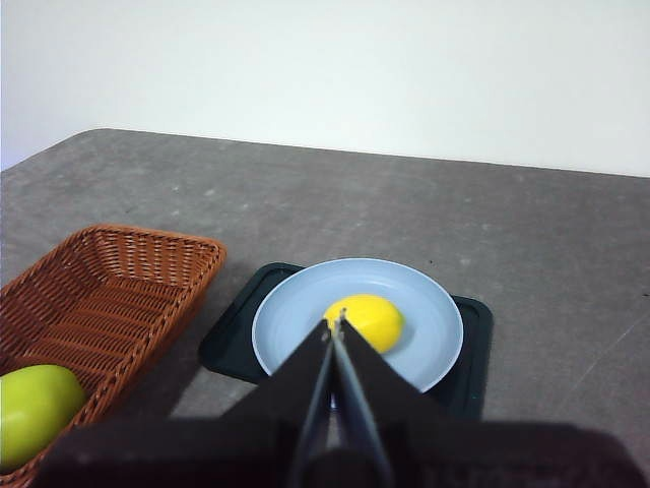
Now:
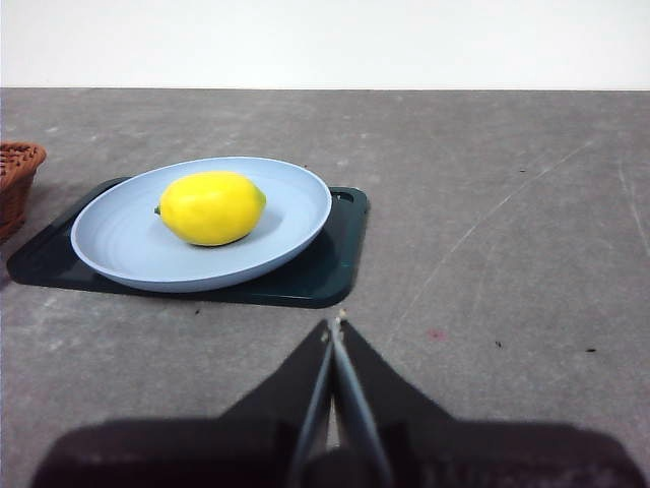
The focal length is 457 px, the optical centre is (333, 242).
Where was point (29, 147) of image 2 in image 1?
[214, 247]
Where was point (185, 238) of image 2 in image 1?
hidden
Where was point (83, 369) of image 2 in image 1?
hidden
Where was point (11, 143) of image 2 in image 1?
[198, 240]
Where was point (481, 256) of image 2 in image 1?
[601, 401]
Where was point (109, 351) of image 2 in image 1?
hidden
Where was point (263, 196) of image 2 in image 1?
[403, 319]
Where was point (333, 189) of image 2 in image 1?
[458, 300]
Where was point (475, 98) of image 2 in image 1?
[600, 184]
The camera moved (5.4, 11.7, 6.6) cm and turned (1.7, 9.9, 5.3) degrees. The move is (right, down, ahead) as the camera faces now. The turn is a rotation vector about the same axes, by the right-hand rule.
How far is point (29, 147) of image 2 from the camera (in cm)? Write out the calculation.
In image 1: (214, 247)
Lens distortion: small
Corrected for the turn = (214, 247) rotated by (-1.7, -9.9, -5.3) degrees = (126, 277)
Parallax in y = 277 - 147 = 130 px
Pixels from centre = 277 - 242 = 35 px
Depth = (focal length * move down - pixels from centre * move ahead) / parallax = (457 * 11.7 - 35 * 6.6) / 130 = (5346.9 - 231) / 130 = 5115.9 / 130 = 39.4 cm
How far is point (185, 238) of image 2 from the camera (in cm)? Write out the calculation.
In image 1: hidden, so can't triangulate
Estimated depth ≈ 34.4 cm
